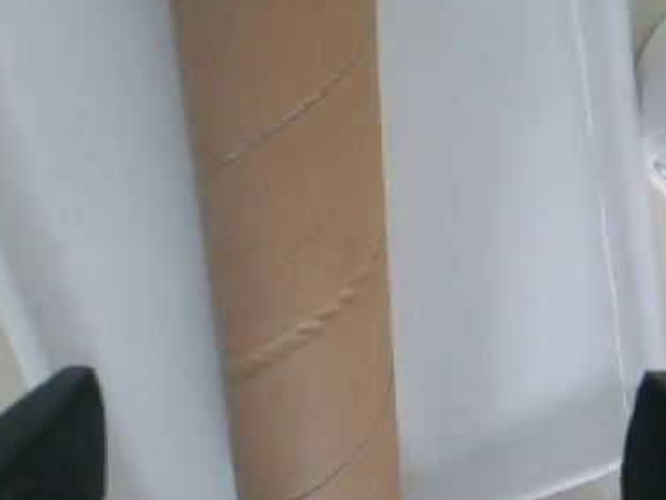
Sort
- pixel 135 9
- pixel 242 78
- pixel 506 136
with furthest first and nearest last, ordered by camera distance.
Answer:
pixel 506 136 > pixel 135 9 > pixel 242 78

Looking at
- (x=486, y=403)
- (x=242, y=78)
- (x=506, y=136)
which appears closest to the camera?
(x=242, y=78)

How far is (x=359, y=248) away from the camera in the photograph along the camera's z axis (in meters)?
0.218

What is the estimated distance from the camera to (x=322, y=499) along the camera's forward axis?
0.242 metres

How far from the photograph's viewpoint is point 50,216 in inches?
9.81

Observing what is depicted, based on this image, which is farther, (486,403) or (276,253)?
(486,403)

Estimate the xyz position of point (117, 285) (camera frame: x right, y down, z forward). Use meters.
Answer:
(-0.063, 0.010, 0.260)

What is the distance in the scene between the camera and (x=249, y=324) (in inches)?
8.88

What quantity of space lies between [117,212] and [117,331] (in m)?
0.037

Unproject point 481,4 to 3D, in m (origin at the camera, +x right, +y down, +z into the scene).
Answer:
(0.044, -0.072, 0.252)

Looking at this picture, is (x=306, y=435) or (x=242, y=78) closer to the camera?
(x=242, y=78)

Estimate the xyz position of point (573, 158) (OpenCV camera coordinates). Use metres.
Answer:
(0.077, -0.029, 0.275)

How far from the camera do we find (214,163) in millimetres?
211

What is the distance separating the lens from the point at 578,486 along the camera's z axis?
12.48 inches

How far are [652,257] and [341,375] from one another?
4.84 inches

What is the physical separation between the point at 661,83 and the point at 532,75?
0.040m

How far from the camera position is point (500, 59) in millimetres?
258

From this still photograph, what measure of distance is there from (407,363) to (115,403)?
0.186 metres

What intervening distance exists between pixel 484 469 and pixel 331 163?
149 mm

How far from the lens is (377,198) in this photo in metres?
0.220

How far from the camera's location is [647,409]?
0.356 feet
